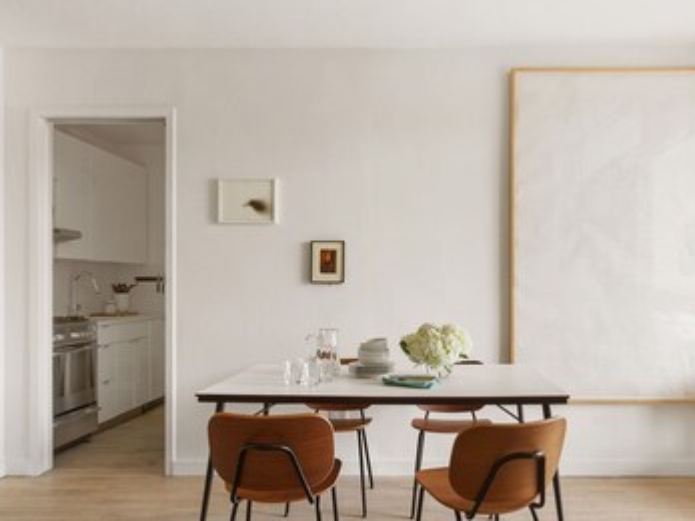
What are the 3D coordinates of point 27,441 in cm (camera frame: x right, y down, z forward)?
(-198, 113, 463)

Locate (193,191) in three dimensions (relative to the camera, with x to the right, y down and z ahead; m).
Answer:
(-0.94, -0.42, 4.58)

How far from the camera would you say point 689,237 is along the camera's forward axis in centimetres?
430

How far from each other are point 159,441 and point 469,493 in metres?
3.68

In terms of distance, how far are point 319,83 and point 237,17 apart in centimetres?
70

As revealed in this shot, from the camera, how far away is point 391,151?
4.48m

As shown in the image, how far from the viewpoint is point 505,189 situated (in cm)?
442

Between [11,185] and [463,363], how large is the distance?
118 inches

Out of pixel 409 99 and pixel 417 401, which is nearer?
pixel 417 401

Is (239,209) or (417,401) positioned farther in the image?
(239,209)

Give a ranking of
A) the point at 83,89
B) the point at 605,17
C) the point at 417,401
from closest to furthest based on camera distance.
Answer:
the point at 417,401 < the point at 605,17 < the point at 83,89

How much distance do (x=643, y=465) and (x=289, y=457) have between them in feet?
9.14

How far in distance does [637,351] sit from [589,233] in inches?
30.9

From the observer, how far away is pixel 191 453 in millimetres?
4544

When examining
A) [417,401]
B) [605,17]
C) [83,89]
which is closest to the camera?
[417,401]

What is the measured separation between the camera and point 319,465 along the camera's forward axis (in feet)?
8.21

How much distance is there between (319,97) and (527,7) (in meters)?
1.39

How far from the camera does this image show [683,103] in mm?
4321

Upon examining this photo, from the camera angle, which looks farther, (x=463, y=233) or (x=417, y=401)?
(x=463, y=233)

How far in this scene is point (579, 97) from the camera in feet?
14.3

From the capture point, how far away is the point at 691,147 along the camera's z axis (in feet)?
14.2

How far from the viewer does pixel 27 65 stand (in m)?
4.69

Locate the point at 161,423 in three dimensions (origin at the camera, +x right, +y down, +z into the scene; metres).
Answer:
(-1.57, 1.39, 6.25)
